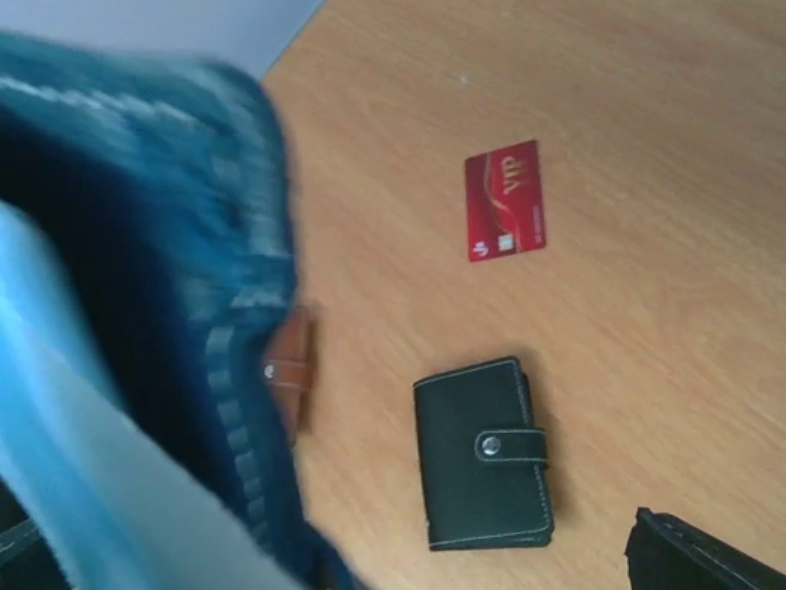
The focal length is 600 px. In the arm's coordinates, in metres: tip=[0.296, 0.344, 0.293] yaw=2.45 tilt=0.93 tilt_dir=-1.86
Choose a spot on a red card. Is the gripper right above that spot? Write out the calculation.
Red card: at (505, 200)
Where the gripper would land: (596, 563)
Error right in the image ≈ -0.025 m
Error up in the image ≈ 0.236 m
Image right, in the arm's axes = (cos(yaw), sin(yaw)) = (cos(2.45), sin(2.45)) = (-0.770, 0.638)
Image up, in the arm's axes = (-sin(yaw), cos(yaw)) = (-0.638, -0.770)
Move = error right × image right + error up × image up = -0.025 × (-0.770, 0.638) + 0.236 × (-0.638, -0.770) = (-0.131, -0.198) m
Target = tip + move = (0.296, 0.344) + (-0.131, -0.198) = (0.165, 0.146) m
Distance to move = √((-0.131)² + (-0.198)²) = 0.237 m
Lined up (within 0.02 m)? 0.237 ≥ 0.02, so no
